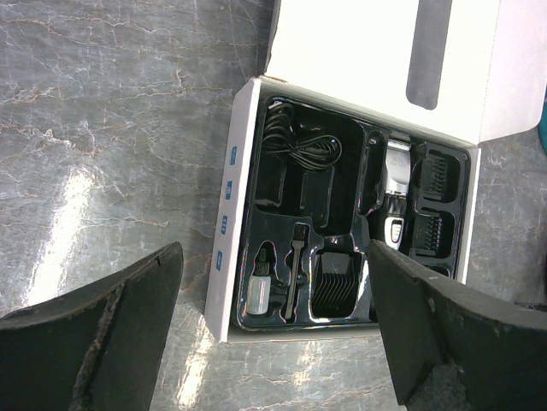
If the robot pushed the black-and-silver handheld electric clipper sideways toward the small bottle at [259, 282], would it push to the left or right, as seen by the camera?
left
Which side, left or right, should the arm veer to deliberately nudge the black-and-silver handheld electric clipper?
right
